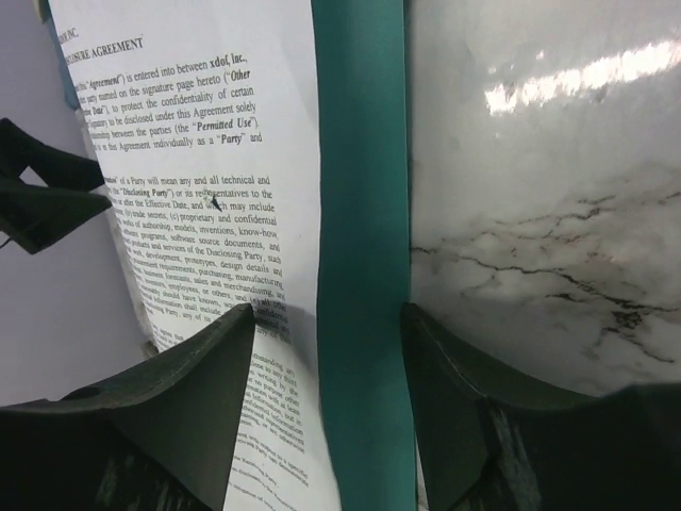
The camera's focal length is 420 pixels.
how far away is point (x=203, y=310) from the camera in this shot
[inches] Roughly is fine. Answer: 6 in
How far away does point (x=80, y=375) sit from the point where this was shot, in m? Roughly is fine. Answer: 0.71 m
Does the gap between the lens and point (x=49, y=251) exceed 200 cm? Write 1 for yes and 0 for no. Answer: 0
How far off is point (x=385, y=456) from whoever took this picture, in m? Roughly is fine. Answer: 0.16 m
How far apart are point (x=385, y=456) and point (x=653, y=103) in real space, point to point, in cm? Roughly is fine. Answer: 14 cm
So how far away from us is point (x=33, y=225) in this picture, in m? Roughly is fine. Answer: 0.39 m
